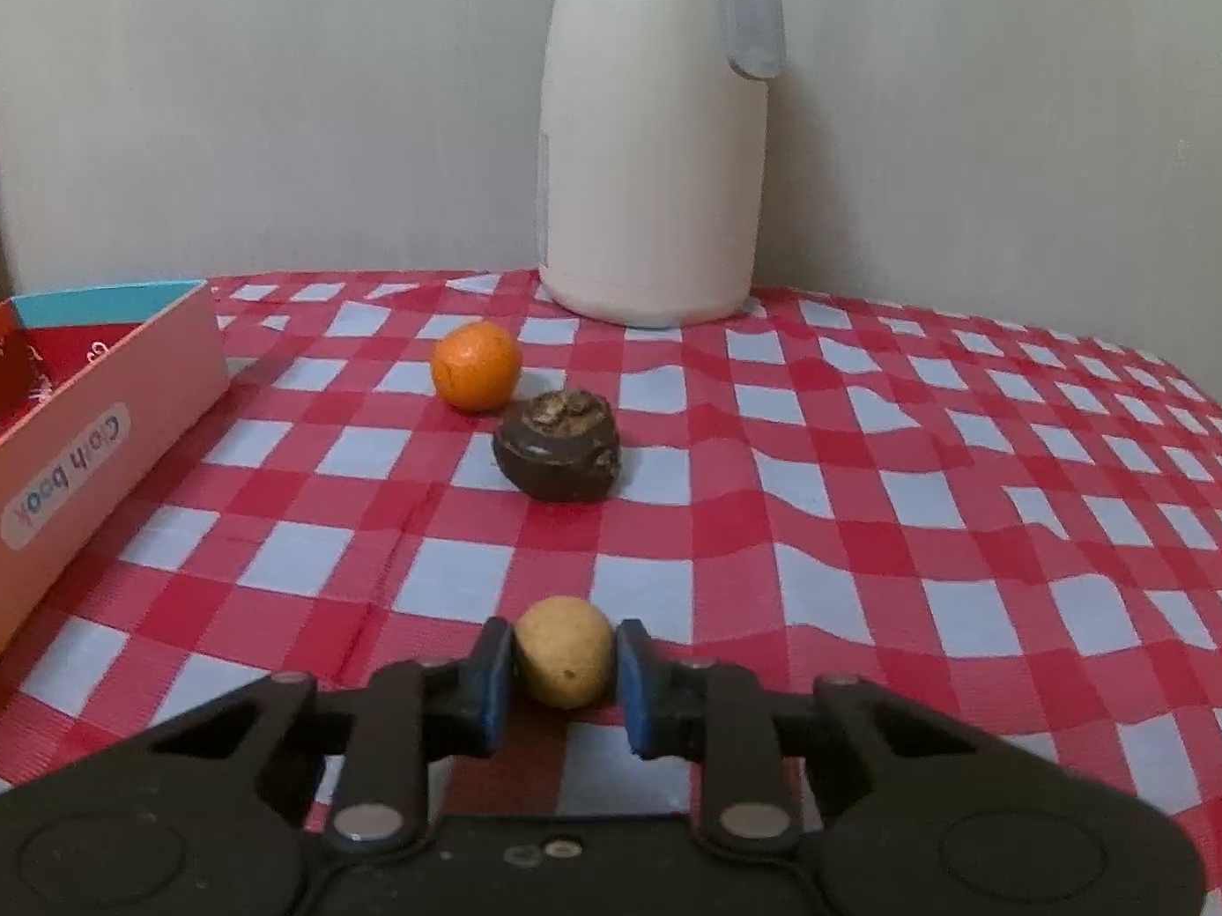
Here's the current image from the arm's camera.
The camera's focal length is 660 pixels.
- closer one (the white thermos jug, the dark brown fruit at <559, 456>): The dark brown fruit
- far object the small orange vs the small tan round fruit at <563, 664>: The small orange
